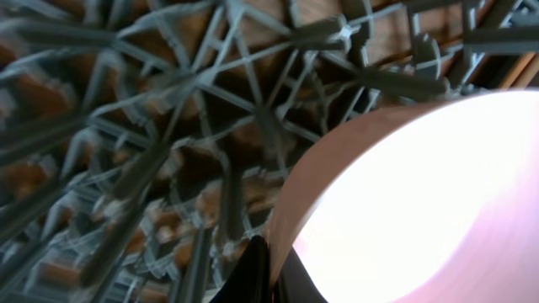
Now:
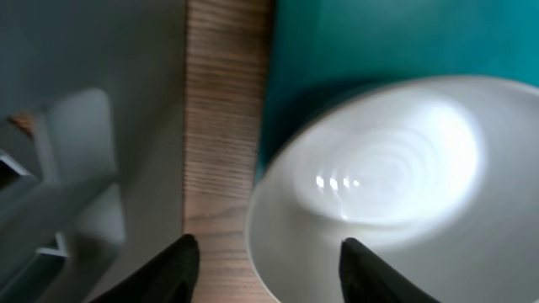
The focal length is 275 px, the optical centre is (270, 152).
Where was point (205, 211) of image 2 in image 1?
out of view
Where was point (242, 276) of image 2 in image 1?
out of view
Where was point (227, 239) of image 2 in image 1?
out of view
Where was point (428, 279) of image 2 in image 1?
out of view
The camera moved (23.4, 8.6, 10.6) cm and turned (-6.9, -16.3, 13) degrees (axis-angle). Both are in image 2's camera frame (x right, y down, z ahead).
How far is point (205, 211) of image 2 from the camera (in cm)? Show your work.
Same point in image 1: out of view, so can't triangulate
Depth ≈ 16.3 cm
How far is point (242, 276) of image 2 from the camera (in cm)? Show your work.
Same point in image 1: out of view, so can't triangulate
Depth ≈ 18.8 cm
